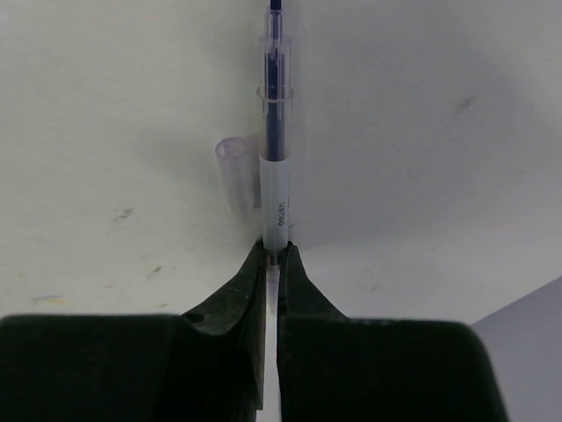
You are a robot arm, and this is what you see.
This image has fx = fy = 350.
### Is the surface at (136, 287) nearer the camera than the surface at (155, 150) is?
No.

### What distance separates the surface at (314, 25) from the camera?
Estimated at 8 centimeters.

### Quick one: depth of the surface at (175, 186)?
I'd estimate 11 centimeters.

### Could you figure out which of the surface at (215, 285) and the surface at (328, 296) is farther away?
The surface at (328, 296) is further away.

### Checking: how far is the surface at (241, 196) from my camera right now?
It's roughly 12 centimeters from the lens.

